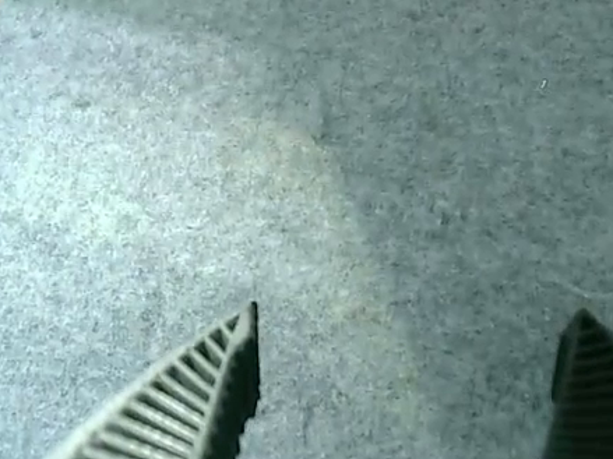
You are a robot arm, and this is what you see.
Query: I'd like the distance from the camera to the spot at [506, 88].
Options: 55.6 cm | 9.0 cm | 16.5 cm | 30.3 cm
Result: 30.3 cm
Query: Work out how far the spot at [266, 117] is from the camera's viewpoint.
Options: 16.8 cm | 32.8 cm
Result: 32.8 cm
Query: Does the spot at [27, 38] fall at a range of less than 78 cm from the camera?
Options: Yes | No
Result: Yes
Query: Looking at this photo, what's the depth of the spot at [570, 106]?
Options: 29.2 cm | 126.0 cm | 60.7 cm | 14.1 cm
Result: 29.2 cm
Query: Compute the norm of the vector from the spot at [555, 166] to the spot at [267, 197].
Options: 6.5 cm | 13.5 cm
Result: 13.5 cm
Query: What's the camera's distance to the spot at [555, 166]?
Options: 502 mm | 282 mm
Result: 282 mm
